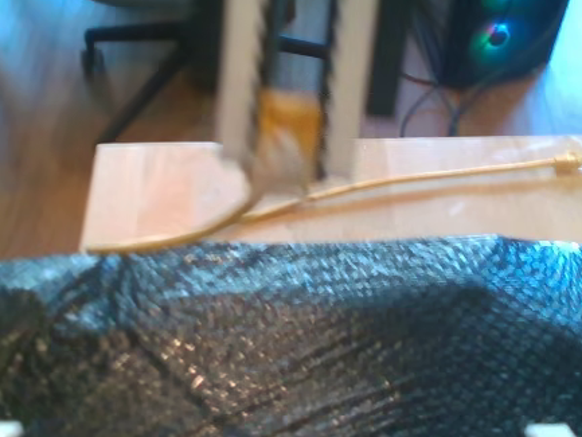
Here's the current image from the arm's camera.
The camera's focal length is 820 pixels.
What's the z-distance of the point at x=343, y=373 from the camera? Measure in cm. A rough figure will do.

approx. 49 cm

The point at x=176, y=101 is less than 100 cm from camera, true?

no

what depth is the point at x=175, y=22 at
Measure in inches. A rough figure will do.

approx. 71 in

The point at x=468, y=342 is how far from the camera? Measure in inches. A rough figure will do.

approx. 20 in

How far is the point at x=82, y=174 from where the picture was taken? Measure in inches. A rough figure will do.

approx. 69 in

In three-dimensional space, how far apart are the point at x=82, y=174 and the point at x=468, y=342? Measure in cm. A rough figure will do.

approx. 138 cm

